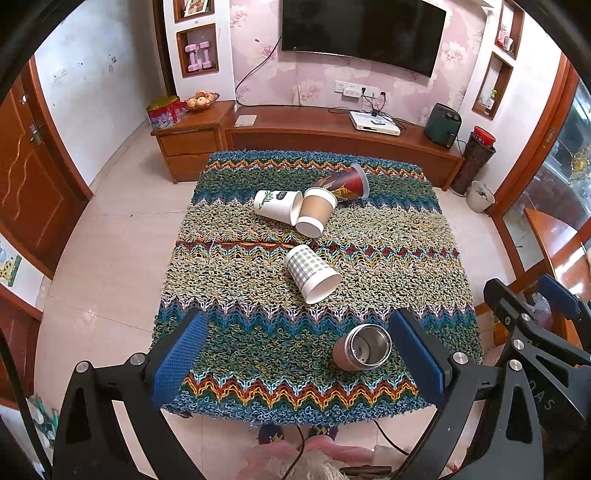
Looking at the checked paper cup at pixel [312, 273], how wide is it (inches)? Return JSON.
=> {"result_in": 2.4}
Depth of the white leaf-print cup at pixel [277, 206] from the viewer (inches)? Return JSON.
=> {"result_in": 17.3}
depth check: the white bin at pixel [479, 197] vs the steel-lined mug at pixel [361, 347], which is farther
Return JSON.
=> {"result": "white bin"}
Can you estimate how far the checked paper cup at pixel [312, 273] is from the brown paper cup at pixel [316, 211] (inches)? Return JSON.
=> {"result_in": 5.3}
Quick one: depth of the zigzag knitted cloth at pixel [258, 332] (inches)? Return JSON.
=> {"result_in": 14.4}
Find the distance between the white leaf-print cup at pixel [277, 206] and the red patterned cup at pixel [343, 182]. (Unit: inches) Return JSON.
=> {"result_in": 6.1}
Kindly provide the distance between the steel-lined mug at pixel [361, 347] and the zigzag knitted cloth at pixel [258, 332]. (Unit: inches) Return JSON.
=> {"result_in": 6.9}
